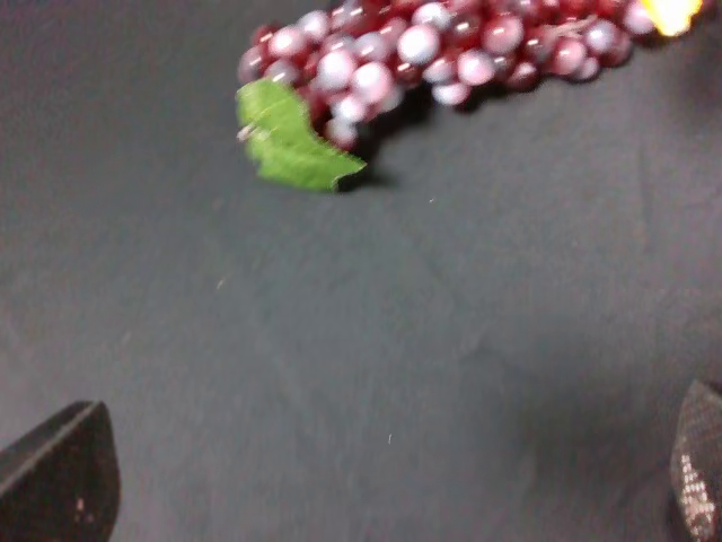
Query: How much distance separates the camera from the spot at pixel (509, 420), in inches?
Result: 13.5 inches
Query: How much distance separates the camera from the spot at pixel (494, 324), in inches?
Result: 13.9 inches
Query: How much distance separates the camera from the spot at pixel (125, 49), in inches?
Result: 15.3 inches
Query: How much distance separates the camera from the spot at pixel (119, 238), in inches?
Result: 14.4 inches
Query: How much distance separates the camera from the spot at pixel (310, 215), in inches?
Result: 14.5 inches
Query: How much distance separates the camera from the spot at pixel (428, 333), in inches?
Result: 13.9 inches
